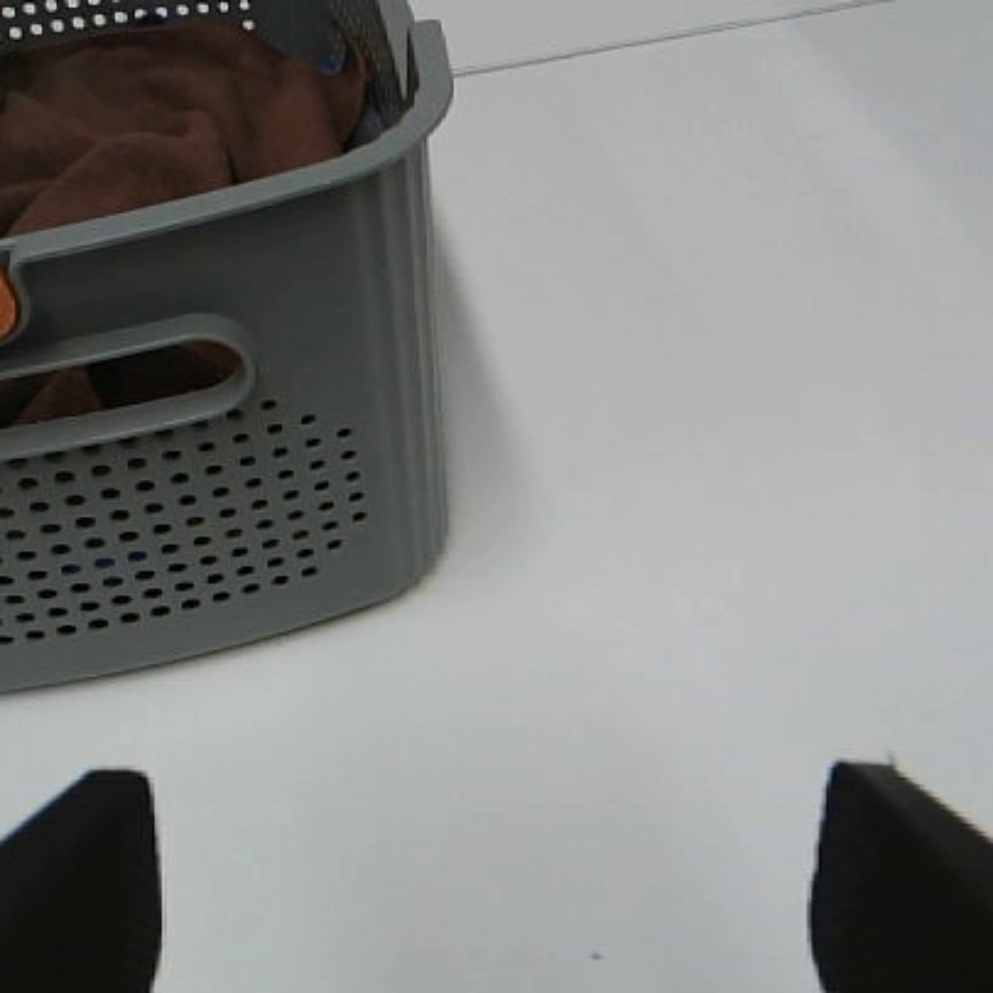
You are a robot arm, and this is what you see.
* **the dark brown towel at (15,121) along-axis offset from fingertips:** 0.396 m
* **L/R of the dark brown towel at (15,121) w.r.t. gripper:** Left
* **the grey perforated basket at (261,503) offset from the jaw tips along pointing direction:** 0.265 m
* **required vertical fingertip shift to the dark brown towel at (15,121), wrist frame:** 0.055 m up
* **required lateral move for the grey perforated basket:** Left
